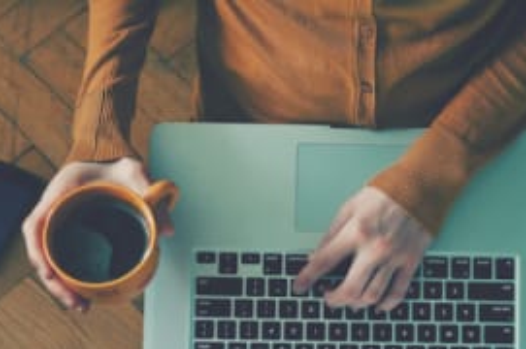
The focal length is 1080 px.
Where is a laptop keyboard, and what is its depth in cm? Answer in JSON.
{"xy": [356, 340], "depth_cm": 93.5}
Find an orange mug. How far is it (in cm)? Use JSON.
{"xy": [105, 239], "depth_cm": 86.3}
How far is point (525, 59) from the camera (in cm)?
94.3
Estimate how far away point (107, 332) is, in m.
1.335
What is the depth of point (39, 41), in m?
1.400
